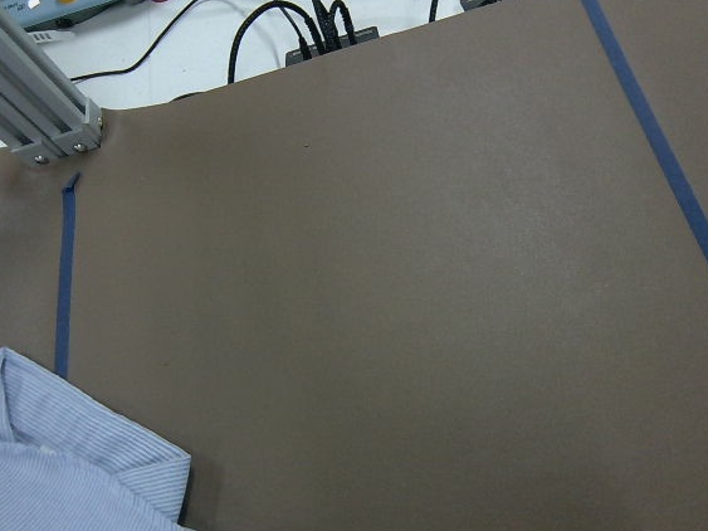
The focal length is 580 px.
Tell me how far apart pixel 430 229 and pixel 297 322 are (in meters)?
0.10

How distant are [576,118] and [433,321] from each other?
0.534 feet

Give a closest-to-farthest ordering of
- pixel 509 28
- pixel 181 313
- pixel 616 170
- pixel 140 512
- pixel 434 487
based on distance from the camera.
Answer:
pixel 434 487 → pixel 140 512 → pixel 616 170 → pixel 181 313 → pixel 509 28

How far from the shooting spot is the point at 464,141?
38.4cm

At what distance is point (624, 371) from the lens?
0.30 m

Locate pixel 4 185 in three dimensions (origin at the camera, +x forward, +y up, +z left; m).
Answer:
(0.457, 0.063, 0.275)

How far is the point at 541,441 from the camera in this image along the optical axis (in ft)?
0.97

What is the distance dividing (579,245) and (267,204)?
0.20 metres

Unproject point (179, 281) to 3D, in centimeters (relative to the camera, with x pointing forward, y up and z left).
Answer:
(38.6, -1.0, 11.6)

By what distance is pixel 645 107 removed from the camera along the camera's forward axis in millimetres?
365

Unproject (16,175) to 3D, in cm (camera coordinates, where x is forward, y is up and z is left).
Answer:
(45.7, 7.1, 26.5)

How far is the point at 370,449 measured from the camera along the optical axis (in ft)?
1.02

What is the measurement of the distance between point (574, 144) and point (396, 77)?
0.438 feet

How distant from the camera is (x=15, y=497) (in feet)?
1.13

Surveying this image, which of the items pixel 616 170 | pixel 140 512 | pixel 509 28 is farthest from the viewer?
pixel 509 28

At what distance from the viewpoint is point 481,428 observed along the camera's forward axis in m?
0.30

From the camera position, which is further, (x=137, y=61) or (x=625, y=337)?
(x=137, y=61)

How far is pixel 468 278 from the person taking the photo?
0.34m

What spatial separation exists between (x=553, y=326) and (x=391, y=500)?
0.13m

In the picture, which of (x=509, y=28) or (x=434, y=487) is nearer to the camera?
(x=434, y=487)

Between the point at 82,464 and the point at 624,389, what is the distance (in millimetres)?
309

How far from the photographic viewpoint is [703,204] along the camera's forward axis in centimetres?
33.1

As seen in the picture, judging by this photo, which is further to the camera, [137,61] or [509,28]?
[137,61]
